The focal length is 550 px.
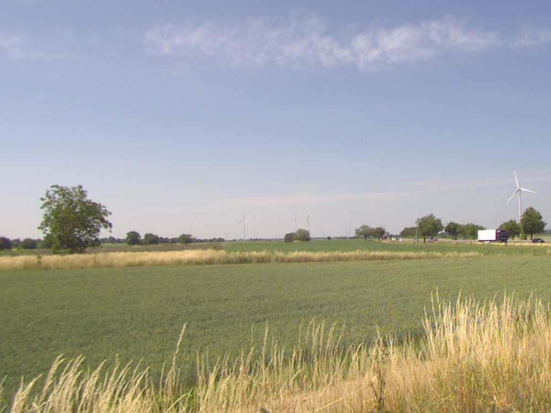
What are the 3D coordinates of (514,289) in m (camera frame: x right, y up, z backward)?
(12.81, -4.29, -28.24)

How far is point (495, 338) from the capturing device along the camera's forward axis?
1838 centimetres

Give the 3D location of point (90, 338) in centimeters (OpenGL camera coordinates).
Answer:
(-608, -423, -1850)

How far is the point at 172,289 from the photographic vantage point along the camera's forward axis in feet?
109

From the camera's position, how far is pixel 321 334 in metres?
17.7

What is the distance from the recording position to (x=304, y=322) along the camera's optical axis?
20145 millimetres

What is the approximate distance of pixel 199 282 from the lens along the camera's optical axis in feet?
121

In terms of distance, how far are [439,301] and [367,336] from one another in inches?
332

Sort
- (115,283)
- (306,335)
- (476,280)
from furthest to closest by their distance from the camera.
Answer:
(115,283) > (476,280) > (306,335)

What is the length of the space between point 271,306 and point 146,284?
47.2ft

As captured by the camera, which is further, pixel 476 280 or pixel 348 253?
pixel 348 253

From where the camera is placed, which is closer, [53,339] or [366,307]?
[53,339]

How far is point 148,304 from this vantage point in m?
26.7

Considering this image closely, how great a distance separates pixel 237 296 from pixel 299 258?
104 feet

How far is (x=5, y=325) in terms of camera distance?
21.5m

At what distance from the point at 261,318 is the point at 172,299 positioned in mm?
8732

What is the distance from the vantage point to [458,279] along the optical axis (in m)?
34.6

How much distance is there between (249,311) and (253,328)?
399 cm

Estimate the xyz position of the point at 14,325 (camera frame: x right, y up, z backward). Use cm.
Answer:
(-992, -438, -2162)

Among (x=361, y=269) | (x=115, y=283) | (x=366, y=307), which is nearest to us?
(x=366, y=307)

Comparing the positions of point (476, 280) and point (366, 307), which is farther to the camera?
point (476, 280)

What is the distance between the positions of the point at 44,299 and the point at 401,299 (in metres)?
18.6

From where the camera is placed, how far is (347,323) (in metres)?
19.7
